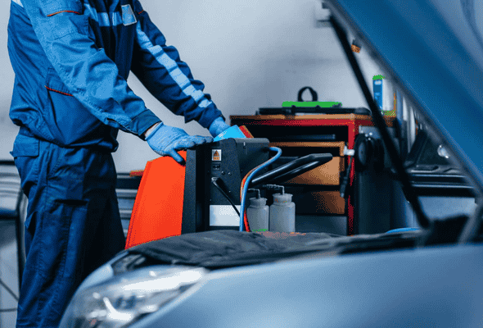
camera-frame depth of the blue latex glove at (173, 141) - 1.822 m
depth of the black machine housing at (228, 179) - 1.851 m
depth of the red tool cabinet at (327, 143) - 2.647 m
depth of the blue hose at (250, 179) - 1.756 m
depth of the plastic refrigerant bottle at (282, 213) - 2.222 m
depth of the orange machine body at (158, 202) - 1.958 m
